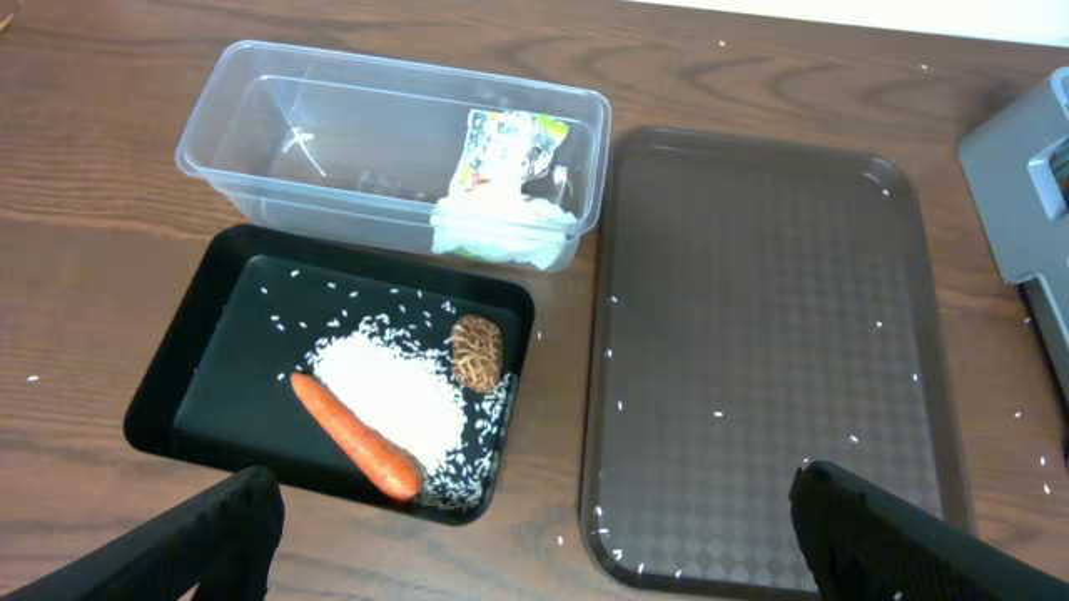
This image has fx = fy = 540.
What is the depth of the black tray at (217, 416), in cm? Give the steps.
True size: about 26.7 cm
Edges: (169, 329), (510, 411)
Size in pixels = sqrt((510 - 169)^2 + (411 - 329)^2) = 351 px
Distance = focal length * true size / size in pixels = 540 * 26.7 / 351 = 41.1 cm
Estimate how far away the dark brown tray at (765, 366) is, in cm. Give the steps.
True size: about 30.6 cm
Edges: (595, 355), (948, 382)
Size in pixels = sqrt((948 - 595)^2 + (382 - 355)^2) = 354 px
Distance = focal length * true size / size in pixels = 540 * 30.6 / 354 = 46.7 cm
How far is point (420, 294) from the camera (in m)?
0.47
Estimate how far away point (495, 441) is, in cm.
42.3
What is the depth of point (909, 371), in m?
0.46
